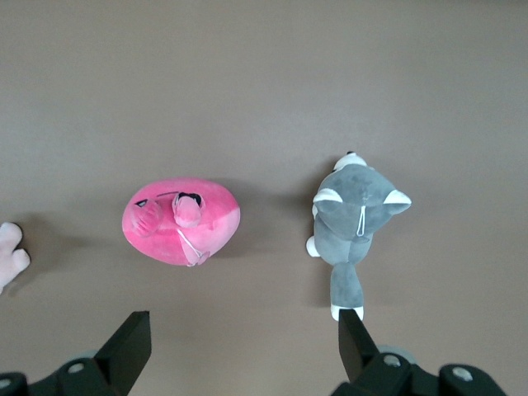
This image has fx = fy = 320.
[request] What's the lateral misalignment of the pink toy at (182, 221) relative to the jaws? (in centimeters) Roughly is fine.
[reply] left by 10
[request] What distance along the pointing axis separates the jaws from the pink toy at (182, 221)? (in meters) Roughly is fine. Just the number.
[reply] 0.26
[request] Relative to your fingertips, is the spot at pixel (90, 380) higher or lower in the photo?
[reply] lower
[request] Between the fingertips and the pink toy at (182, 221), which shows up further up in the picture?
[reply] the pink toy at (182, 221)
